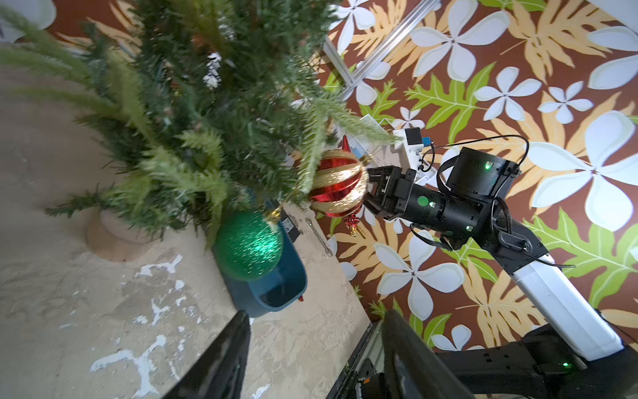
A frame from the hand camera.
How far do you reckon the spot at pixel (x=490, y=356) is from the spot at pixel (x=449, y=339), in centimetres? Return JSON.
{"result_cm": 31.6}
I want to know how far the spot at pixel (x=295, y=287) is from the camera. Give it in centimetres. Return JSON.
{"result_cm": 49.5}
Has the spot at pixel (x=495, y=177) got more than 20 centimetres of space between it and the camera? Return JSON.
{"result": true}
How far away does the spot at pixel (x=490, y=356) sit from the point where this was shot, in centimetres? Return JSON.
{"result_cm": 40.2}
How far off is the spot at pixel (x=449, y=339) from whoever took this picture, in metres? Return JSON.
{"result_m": 0.674}
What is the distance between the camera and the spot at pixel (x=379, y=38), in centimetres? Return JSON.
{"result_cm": 77.2}
